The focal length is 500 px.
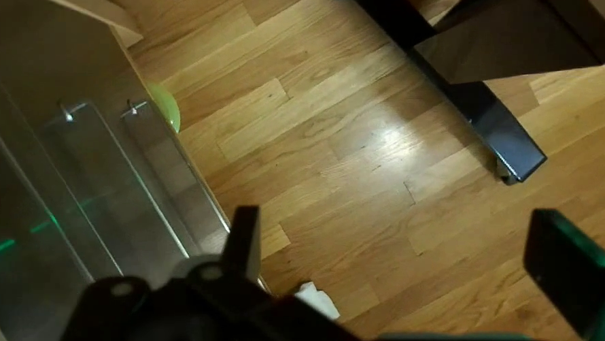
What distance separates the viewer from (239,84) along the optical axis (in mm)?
1160

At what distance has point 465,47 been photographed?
740 millimetres

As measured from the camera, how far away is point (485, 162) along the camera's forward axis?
119.8 cm

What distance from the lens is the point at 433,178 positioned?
119.9cm

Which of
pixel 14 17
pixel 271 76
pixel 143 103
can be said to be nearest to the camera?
pixel 14 17

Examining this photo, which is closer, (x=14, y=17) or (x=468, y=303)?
(x=14, y=17)

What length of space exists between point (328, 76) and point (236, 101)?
8.79 inches

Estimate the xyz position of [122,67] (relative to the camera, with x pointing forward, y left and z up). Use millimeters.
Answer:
(839, 303, 175)

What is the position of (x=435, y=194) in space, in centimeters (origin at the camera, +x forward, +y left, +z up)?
(120.3, -31.9, -5.7)

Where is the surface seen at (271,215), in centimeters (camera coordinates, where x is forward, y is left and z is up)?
(119.7, 7.4, -10.8)

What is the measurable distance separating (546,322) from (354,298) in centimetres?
48.4

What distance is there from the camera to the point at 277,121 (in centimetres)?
117.3

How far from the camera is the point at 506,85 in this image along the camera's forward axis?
1.187m

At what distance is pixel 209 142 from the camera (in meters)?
1.172

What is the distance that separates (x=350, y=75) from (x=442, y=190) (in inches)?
13.88

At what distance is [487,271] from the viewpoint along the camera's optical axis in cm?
122.9

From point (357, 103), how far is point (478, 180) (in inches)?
13.53

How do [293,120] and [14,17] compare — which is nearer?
[14,17]

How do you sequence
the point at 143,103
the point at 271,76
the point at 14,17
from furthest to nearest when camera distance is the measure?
1. the point at 271,76
2. the point at 143,103
3. the point at 14,17

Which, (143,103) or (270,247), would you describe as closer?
(143,103)

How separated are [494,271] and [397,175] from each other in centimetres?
34.1

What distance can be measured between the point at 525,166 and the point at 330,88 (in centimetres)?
45.6

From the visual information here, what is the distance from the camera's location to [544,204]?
47.80 inches
